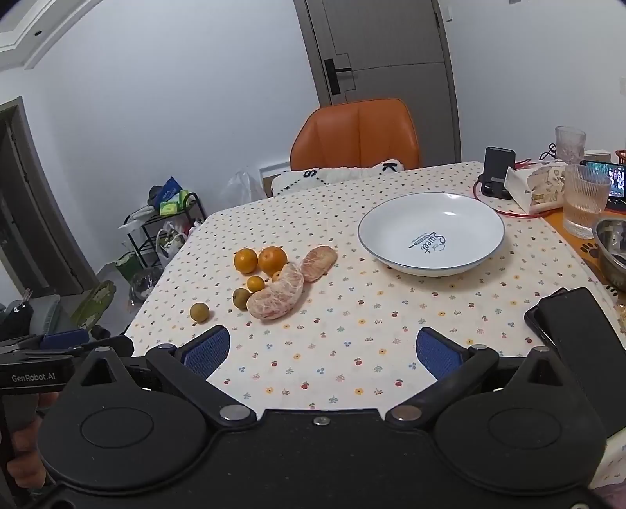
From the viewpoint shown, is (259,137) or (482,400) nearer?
(482,400)

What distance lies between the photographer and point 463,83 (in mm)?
1385

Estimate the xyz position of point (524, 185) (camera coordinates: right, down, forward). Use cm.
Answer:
(33.5, -12.1, 38.9)

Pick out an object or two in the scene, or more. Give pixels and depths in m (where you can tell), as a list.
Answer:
- phone stand (498, 172): 0.479 m
- dark phone (567, 320): 0.210 m
- steel bowl (612, 246)
- empty white bowl (430, 232): 0.421 m

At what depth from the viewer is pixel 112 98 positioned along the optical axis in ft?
4.967

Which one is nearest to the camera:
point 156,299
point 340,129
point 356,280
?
point 356,280

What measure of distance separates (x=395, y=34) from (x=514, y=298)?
5.916ft

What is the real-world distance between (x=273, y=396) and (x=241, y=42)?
6.338ft

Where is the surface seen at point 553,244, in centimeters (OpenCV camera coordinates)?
(33.5, -2.1, 32.6)

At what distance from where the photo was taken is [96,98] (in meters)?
1.489

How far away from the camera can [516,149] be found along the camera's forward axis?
1.078 m

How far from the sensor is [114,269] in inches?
91.89

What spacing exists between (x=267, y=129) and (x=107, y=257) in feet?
6.632

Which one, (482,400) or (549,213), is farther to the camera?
(549,213)

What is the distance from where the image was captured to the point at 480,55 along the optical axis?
1.067 meters

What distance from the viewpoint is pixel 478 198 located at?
482mm

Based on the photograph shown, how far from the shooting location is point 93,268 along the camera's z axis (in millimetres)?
2220

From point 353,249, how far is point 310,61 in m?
1.583
